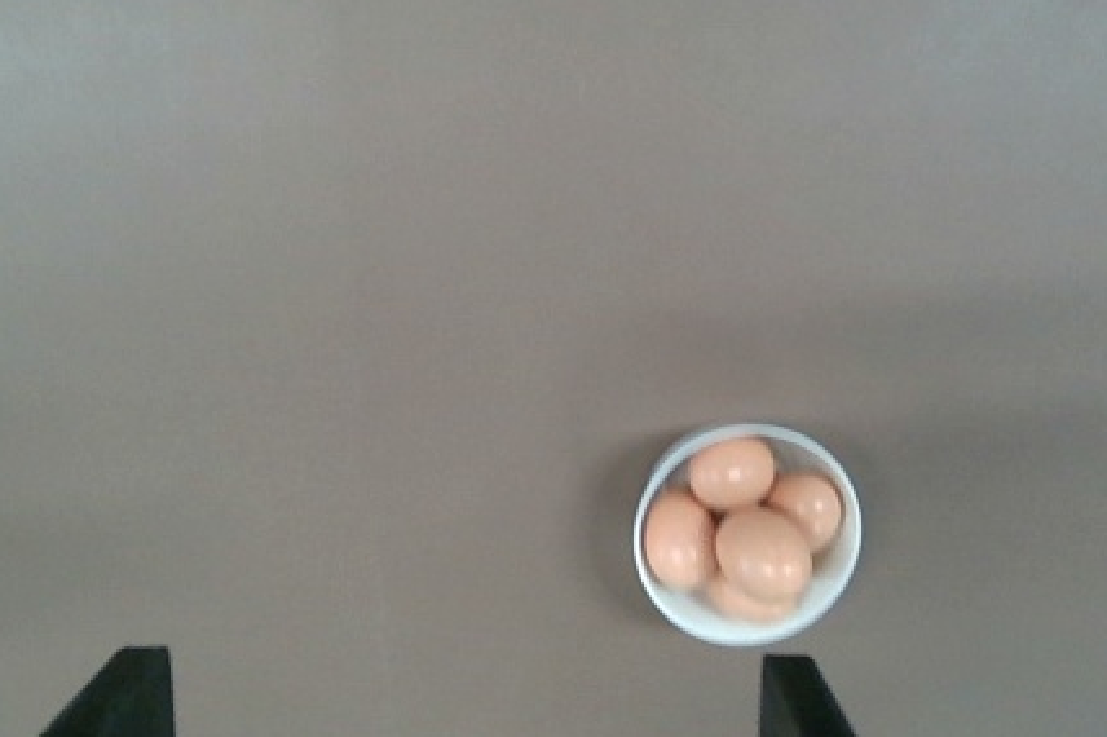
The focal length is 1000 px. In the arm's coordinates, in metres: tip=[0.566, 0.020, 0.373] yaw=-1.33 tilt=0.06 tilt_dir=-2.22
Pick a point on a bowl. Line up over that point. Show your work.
Bowl: at (797, 451)
Going straight down, the gripper lands at: (489, 312)
Gap right in the image ≈ 0.162 m
Gap up in the image ≈ -0.076 m
Image right, in the arm's axes = (cos(yaw), sin(yaw)) = (cos(-1.33), sin(-1.33)) = (0.238, -0.971)
Image up, in the arm's axes = (-sin(yaw), cos(yaw)) = (0.971, 0.238)
Move = gap right × image right + gap up × image up = 0.162 × (0.238, -0.971) + (-0.076) × (0.971, 0.238) = (-0.035, -0.175) m
Goal = tip + move = (0.566, 0.020) + (-0.035, -0.175) = (0.531, -0.155) m
Length of the move = √((-0.035)² + (-0.175)²) = 0.178 m
Lined up before moving (within 0.02 m)? 0.178 ≥ 0.02, so no
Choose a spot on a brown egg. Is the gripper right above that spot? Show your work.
Brown egg: at (681, 559)
Going straight down, the gripper lands at: (489, 312)
Gap right in the image ≈ 0.095 m
Gap up in the image ≈ -0.122 m
Image right, in the arm's axes = (cos(yaw), sin(yaw)) = (cos(-1.33), sin(-1.33)) = (0.238, -0.971)
Image up, in the arm's axes = (-sin(yaw), cos(yaw)) = (0.971, 0.238)
Move = gap right × image right + gap up × image up = 0.095 × (0.238, -0.971) + (-0.122) × (0.971, 0.238) = (-0.096, -0.121) m
Goal = tip + move = (0.566, 0.020) + (-0.096, -0.121) = (0.470, -0.101) m
Length of the move = √((-0.096)² + (-0.121)²) = 0.154 m
Lined up (within 0.02 m)? 0.154 ≥ 0.02, so no
